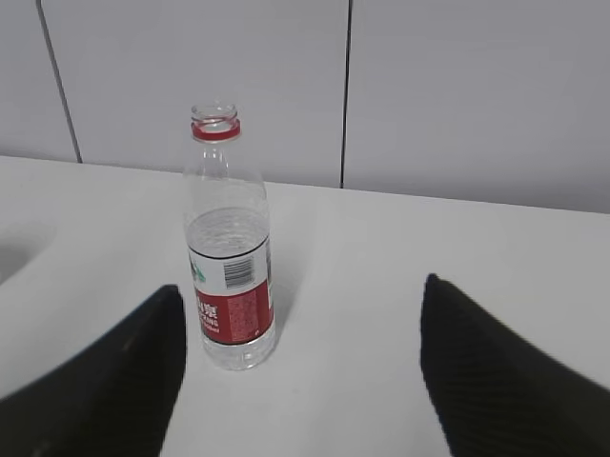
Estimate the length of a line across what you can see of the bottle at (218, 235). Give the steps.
Real size ≈ 5.9 cm
Edges: (186, 238), (268, 233)
Size in pixels = sqrt((268 - 186)^2 + (238 - 233)^2) = 82 px
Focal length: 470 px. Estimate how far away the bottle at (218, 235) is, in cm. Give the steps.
Depth = focal length * real size / size in pixels = 470 * 5.9 / 82 = 33.8 cm
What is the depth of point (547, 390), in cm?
7.2
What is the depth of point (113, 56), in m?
0.642
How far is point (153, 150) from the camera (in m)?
0.713
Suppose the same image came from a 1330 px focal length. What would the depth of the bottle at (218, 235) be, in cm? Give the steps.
Depth = focal length * real size / size in pixels = 1330 * 5.9 / 82 = 95.7 cm
